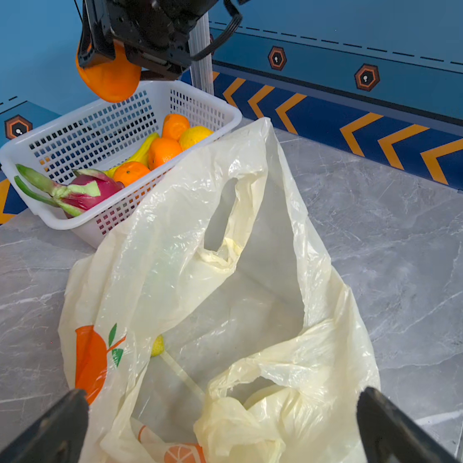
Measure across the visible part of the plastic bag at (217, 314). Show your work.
Physical size ≈ 25.9 cm
Edge pixels: (58, 327), (356, 304)
Apparent size = sqrt((356 - 58)^2 + (327 - 304)^2) = 299 px
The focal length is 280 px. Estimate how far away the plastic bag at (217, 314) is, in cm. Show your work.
Depth = focal length * physical size / apparent size = 280 * 25.9 / 299 = 24.3 cm
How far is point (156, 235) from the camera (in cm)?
22.8
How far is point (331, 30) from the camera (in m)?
0.525
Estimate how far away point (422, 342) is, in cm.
34.1
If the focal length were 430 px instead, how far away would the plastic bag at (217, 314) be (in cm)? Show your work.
Depth = focal length * physical size / apparent size = 430 * 25.9 / 299 = 37.2 cm
